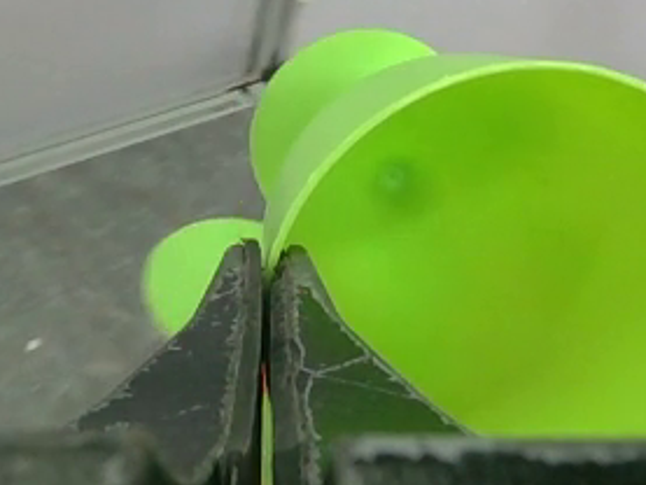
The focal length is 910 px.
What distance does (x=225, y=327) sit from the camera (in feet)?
0.346

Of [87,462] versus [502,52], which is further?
[502,52]

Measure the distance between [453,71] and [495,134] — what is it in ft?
0.172

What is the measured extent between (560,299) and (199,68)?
2.401 ft

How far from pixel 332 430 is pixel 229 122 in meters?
0.759

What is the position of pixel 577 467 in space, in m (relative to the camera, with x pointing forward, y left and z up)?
(0.035, -0.010, -0.008)

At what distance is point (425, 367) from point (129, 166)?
0.598 m

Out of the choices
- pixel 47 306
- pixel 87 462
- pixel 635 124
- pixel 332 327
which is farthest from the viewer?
pixel 47 306

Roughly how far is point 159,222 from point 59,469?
0.705 meters

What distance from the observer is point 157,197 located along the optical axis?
0.744 metres

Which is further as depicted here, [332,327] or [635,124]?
[635,124]

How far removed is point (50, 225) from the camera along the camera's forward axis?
702 mm

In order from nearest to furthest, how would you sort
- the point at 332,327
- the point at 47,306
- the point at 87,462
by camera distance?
the point at 87,462
the point at 332,327
the point at 47,306

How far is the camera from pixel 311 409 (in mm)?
83

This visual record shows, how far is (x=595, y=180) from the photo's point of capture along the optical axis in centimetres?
17.8

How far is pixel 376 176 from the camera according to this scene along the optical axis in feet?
0.660

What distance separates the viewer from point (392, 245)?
20.4 cm

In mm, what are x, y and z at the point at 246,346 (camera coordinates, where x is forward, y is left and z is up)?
(101, 8, -11)

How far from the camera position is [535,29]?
2.069 feet

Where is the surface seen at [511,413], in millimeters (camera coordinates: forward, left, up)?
(187, -38, -34)

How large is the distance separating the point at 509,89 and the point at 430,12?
0.560 m

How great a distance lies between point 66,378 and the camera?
2.033 feet
